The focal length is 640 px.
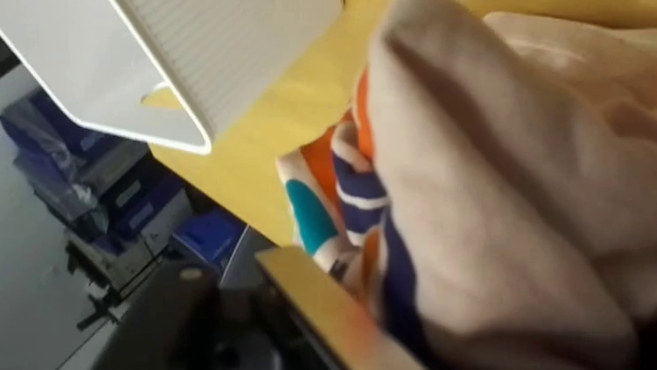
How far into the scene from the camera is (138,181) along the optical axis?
5.12 m

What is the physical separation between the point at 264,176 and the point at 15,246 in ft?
15.44

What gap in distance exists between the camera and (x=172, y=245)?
19.531ft

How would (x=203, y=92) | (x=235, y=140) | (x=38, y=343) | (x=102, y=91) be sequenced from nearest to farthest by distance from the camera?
(x=203, y=92), (x=102, y=91), (x=235, y=140), (x=38, y=343)

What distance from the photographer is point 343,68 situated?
58.2 centimetres

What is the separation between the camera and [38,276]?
5.32m

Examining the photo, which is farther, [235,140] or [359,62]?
[235,140]

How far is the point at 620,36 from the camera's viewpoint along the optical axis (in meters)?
0.35

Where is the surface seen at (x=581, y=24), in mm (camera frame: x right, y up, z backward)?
(136, 86, -349)

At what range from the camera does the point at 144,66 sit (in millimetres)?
639

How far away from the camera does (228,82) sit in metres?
0.45

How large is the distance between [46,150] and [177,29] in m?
4.54

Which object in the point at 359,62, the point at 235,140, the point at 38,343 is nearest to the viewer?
the point at 359,62

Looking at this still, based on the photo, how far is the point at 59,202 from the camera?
5.02 meters

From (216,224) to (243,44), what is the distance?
519.0 centimetres

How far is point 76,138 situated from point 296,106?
421.3 centimetres

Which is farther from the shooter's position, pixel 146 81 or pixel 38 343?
pixel 38 343

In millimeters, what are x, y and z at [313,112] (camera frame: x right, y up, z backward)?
(-17, 78, -687)

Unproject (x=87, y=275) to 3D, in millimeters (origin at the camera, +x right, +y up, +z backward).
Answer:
(-2190, -821, -5784)

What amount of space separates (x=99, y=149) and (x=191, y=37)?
4550 mm

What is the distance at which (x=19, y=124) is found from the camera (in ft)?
14.41

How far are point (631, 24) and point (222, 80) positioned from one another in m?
0.26
